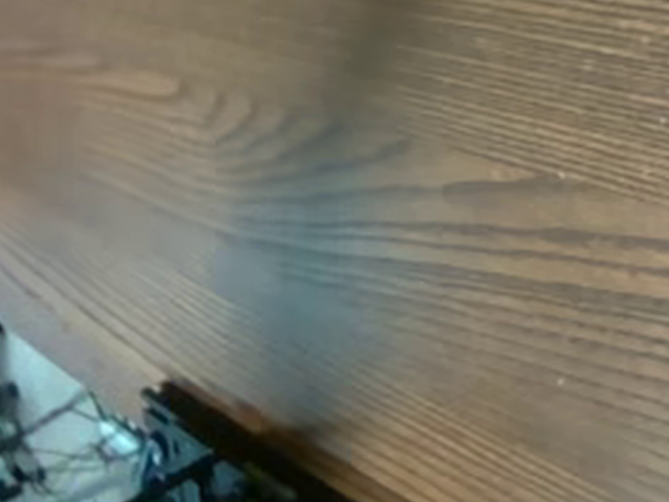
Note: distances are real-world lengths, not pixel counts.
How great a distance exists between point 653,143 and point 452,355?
14.7 cm

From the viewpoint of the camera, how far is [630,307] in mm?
315

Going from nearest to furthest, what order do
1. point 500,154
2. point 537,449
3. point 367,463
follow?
point 500,154
point 537,449
point 367,463

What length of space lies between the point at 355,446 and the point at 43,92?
13.88 inches

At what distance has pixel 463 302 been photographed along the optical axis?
38.6cm

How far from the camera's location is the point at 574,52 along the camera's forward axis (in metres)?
0.308

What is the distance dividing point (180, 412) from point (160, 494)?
0.064 metres

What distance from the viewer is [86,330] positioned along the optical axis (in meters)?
0.731

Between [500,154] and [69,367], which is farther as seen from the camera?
[69,367]

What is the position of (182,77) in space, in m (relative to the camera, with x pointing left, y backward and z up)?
(0.079, -0.526, 0.094)

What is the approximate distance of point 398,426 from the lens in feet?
1.466

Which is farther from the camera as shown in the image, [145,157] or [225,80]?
[145,157]

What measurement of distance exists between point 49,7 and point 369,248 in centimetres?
32.6

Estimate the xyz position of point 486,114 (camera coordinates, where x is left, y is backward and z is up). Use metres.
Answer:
(-0.058, -0.349, 0.052)

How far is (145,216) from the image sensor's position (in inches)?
23.80

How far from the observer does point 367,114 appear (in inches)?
15.99

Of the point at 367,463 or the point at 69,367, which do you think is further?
the point at 69,367

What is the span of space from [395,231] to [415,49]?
0.082 meters

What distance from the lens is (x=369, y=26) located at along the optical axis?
0.392m

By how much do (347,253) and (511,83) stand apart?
139mm

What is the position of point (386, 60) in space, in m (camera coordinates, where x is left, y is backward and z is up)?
(-0.023, -0.387, 0.079)

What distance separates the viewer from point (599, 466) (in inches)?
13.62

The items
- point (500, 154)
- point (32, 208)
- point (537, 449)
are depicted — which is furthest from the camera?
point (32, 208)
